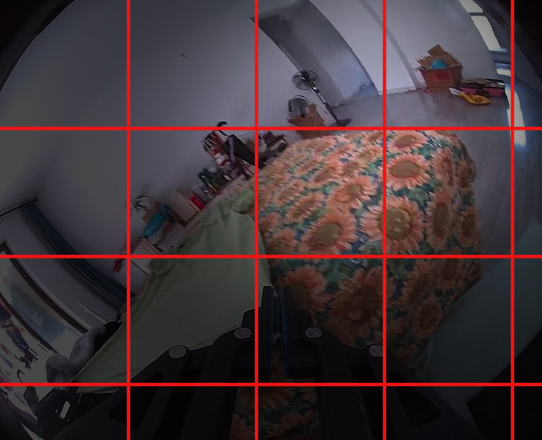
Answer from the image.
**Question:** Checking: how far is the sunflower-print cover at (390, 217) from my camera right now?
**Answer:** around 0.22 m

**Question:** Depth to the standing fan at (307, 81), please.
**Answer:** around 2.35 m

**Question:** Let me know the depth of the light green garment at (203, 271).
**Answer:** around 0.38 m

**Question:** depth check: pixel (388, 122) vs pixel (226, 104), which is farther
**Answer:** pixel (226, 104)

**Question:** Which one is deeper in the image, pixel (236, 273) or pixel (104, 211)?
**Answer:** pixel (104, 211)

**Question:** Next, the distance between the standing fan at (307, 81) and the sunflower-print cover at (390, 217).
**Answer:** around 3.10 m

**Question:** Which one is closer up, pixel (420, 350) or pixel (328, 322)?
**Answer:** pixel (328, 322)

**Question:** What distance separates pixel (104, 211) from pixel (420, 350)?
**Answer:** around 3.16 m

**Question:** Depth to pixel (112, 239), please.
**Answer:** around 2.27 m

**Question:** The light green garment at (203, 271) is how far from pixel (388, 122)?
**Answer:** around 2.37 m

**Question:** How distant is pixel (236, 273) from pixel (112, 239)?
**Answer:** around 2.88 m

